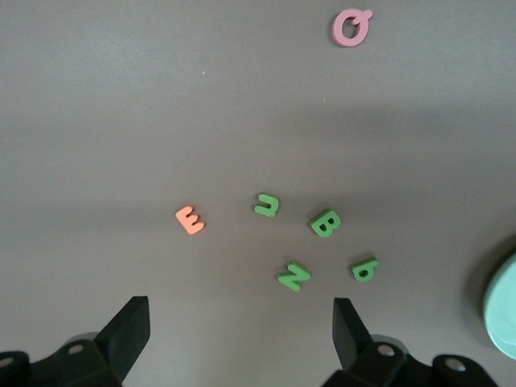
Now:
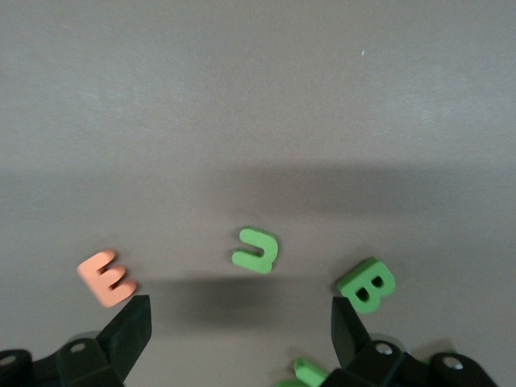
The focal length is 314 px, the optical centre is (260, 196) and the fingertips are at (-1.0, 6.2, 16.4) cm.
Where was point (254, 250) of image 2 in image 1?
[266, 205]
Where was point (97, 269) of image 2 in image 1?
[185, 215]
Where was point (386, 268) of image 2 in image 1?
[335, 214]
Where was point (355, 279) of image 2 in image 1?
[319, 219]
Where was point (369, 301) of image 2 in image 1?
[326, 230]
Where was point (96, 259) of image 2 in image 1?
[184, 210]
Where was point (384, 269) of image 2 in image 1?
[334, 215]
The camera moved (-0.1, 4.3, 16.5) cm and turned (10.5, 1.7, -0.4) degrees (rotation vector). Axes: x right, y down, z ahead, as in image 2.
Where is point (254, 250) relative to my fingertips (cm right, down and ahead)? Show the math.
Same point in image 1: (266, 205)
Lens distortion: small, but the shift is too small to rely on once the turn is undone
Estimated depth ≈ 19.2 cm
Right of the camera = (x - centre x) * depth / focal length = (254 - 260) * 19.2 / 314 = -0.4 cm
Down from the camera = (y - centre y) * depth / focal length = (250 - 196) * 19.2 / 314 = 3.3 cm
From the fingertips = (right, down, depth) - fingertips = (-0.4, 3.3, 19.2) - (-1.0, 6.2, 16.4) = (0.6, -2.9, 2.8) cm
Between the fingers? no
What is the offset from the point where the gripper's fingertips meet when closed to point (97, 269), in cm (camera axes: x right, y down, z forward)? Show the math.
Same point in image 1: (185, 215)
Lens distortion: small
With the camera's turn undone = (185, 215) rotated by (-10.5, -1.7, 0.4) degrees = (172, 274)
Disparity in x = 172 - 97 = 75 px
Pixels from centre = 172 - 260 = -88 px
Depth = (focal length * move right - pixels from centre * move ahead) / disparity = (314 * (-0.1) - (-88) * 16.5) / 75 = (-31.4 - (-1452)) / 75 = 1420.6 / 75 = 18.9 cm
Right of the camera = (x - centre x) * depth / focal length = (97 - 260) * 18.9 / 314 = -9.8 cm
Down from the camera = (y - centre y) * depth / focal length = (269 - 196) * 18.9 / 314 = 4.4 cm
From the fingertips = (right, down, depth) - fingertips = (-9.8, 4.4, 18.9) - (-1.0, 6.2, 16.4) = (-8.8, -1.8, 2.5) cm
Between the fingers? no
